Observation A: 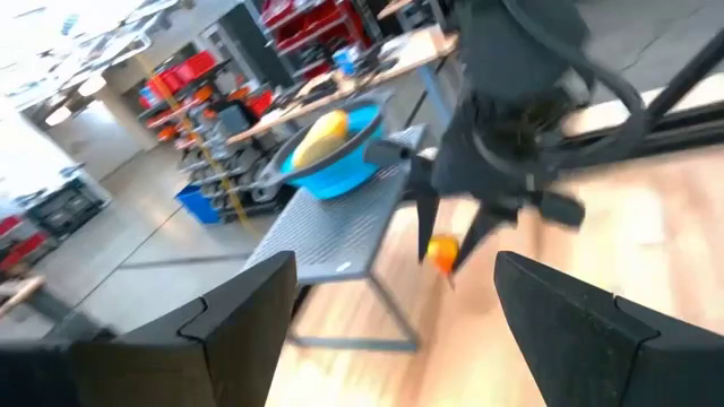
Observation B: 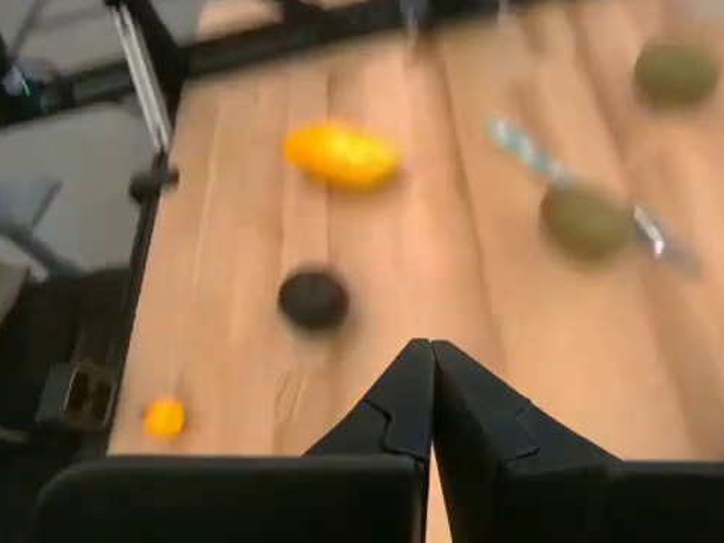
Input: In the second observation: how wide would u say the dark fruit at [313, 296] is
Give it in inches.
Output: 2.3 in, roughly.
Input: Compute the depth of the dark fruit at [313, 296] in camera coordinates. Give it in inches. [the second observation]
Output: 14.9 in from the camera.
